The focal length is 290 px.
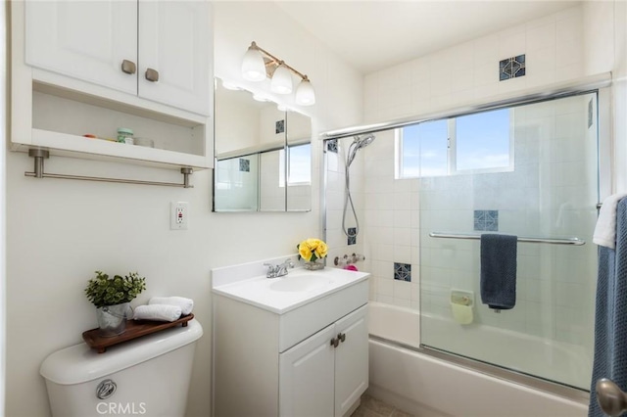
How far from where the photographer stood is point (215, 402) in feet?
4.66

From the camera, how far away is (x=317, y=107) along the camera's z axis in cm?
220

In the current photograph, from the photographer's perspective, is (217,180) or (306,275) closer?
(217,180)

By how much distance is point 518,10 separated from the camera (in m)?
1.92

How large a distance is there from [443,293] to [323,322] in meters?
0.90

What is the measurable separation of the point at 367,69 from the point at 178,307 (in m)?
2.57

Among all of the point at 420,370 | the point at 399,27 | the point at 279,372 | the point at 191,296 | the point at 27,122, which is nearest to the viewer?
the point at 27,122

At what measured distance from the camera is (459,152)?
1.88 m

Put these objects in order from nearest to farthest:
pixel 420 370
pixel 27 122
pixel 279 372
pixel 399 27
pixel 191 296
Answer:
pixel 27 122, pixel 279 372, pixel 191 296, pixel 420 370, pixel 399 27

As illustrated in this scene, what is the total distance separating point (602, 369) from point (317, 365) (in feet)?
3.28

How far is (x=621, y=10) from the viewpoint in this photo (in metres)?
1.13

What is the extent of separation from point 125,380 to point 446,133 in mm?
2154

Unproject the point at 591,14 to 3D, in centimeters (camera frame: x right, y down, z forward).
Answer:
(162, -113, 167)

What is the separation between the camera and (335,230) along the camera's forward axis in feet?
7.77

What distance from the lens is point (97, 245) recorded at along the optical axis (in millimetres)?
1069

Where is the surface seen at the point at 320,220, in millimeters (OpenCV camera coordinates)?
(57, 94, 2211)

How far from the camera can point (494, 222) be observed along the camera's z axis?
1.70 meters

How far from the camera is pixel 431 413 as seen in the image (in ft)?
5.54

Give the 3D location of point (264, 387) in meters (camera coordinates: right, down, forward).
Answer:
(-0.21, 0.74, 1.19)

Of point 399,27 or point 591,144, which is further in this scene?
point 399,27

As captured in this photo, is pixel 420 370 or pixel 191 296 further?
pixel 420 370

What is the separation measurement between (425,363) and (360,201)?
1454 mm

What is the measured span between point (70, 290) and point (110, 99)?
0.68 meters
